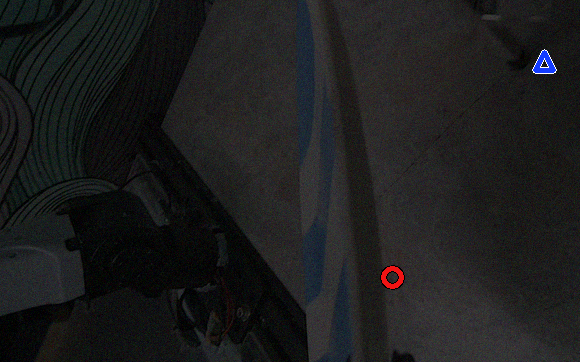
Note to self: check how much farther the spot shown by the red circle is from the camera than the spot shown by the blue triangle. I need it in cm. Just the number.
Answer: 7.8
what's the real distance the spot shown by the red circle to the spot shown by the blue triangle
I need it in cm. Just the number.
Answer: 19.8
